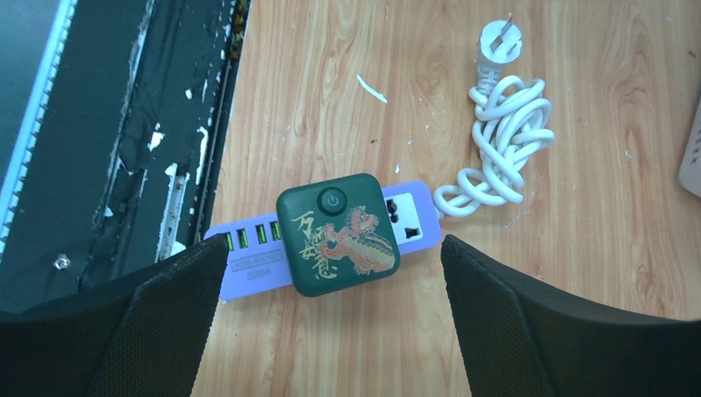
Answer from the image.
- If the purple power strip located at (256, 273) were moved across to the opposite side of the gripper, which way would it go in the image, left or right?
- right
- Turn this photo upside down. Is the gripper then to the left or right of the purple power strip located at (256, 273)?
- left
